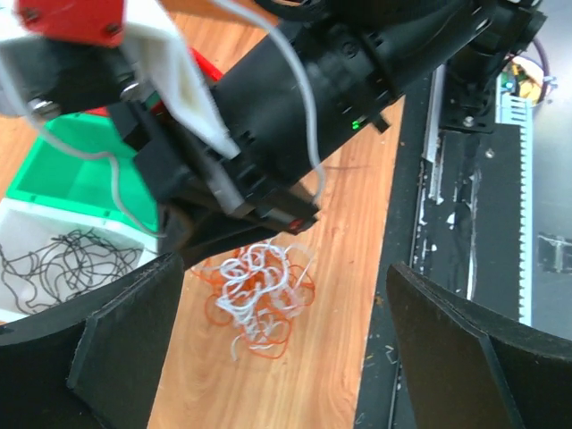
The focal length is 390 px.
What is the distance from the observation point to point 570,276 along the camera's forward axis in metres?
0.43

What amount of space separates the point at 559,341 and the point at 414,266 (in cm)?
38.3

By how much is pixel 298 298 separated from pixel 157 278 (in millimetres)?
327

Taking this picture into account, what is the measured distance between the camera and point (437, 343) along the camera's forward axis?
0.316 feet

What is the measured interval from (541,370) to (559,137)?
1.826ft

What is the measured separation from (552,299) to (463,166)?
18.2 cm

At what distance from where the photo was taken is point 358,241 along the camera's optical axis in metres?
0.46

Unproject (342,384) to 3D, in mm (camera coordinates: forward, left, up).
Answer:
(398, -59, -177)

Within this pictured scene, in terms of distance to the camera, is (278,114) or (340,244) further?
(340,244)

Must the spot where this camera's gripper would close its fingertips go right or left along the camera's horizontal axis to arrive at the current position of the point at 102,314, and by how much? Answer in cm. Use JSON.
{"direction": "left", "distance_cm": 4.0}

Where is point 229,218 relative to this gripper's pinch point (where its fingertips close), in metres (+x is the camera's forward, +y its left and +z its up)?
(0.049, 0.028, 0.018)

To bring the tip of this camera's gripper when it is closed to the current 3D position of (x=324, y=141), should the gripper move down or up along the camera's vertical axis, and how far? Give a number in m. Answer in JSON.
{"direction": "up", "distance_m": 0.049}

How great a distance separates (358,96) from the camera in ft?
0.48

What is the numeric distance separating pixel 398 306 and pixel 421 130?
0.44 metres

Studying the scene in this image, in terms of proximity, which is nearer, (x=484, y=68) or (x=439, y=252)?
(x=439, y=252)

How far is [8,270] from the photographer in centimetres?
41.8

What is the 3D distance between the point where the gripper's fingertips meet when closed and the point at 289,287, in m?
0.30

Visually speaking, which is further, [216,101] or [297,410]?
[297,410]

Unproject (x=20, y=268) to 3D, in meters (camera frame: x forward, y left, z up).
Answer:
(0.432, 0.301, -0.061)

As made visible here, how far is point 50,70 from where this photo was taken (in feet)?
0.28

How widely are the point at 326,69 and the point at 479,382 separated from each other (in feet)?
0.36

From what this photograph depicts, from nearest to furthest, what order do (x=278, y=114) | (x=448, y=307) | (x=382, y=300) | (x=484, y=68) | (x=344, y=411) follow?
1. (x=448, y=307)
2. (x=278, y=114)
3. (x=344, y=411)
4. (x=382, y=300)
5. (x=484, y=68)

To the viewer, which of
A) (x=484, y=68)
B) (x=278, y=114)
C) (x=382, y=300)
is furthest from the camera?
(x=484, y=68)

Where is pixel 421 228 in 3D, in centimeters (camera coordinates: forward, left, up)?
(46.2, -16.2, -1.6)

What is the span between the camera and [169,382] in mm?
407

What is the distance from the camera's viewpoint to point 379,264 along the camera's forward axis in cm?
44.9

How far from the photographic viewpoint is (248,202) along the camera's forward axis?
0.427ft
